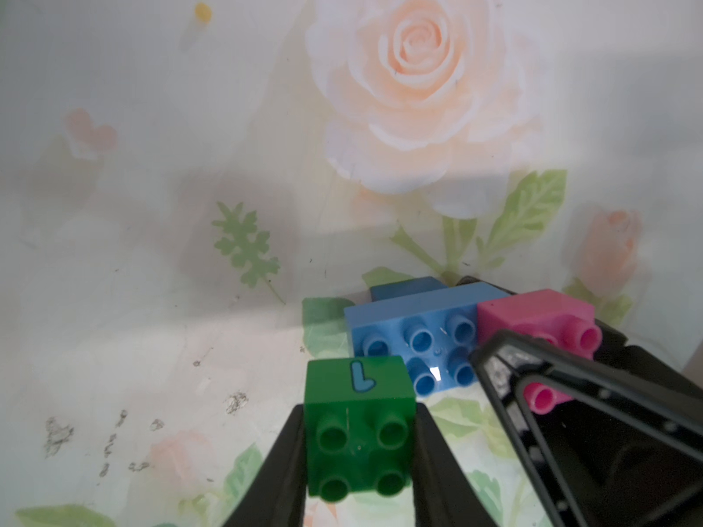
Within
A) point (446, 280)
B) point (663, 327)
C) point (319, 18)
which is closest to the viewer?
point (319, 18)

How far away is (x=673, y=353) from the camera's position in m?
0.198

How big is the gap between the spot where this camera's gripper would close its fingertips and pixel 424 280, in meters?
0.076

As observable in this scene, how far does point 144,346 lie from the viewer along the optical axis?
0.134 metres

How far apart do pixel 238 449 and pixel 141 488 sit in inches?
1.77

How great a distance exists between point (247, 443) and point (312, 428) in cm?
9.4

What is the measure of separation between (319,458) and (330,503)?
0.055 ft

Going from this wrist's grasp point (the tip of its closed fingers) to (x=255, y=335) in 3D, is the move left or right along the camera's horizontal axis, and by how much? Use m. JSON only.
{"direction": "left", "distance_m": 0.048}

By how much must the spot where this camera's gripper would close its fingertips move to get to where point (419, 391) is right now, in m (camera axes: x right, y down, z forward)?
(0.022, -0.002, 0.017)

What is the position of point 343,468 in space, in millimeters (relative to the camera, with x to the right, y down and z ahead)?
(-2, 50, 78)

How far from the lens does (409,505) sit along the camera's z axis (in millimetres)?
62

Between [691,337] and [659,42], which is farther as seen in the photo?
[691,337]

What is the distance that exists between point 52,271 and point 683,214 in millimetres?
337

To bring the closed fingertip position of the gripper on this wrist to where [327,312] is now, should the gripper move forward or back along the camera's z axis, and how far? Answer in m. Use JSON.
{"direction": "forward", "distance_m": 0.050}

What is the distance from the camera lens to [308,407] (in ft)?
0.254

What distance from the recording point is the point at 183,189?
0.126 meters

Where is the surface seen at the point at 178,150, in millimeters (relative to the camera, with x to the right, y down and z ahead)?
(-71, -44, 123)

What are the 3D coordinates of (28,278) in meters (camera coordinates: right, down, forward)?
(-0.127, 0.005, 0.122)

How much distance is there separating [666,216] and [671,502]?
0.168 meters

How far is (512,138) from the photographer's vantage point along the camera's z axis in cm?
14.9

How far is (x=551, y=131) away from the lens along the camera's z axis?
0.153m

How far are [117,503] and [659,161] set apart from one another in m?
0.336

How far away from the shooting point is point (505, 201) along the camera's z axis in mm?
155

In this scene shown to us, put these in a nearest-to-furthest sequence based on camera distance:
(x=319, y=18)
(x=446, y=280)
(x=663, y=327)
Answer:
1. (x=319, y=18)
2. (x=446, y=280)
3. (x=663, y=327)

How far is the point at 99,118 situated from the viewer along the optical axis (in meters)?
0.117

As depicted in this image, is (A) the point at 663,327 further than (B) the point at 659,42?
Yes

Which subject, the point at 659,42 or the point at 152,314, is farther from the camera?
the point at 659,42
